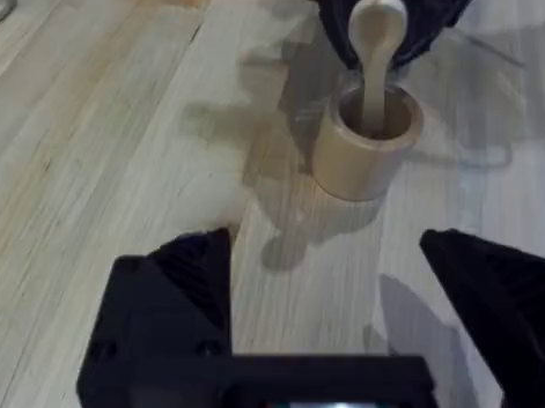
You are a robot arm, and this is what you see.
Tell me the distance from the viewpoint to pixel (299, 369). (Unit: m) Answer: It's about 0.101 m away.
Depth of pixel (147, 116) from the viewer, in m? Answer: Estimated at 0.322 m.
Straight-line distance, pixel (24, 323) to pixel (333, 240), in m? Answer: Approximately 0.196 m.
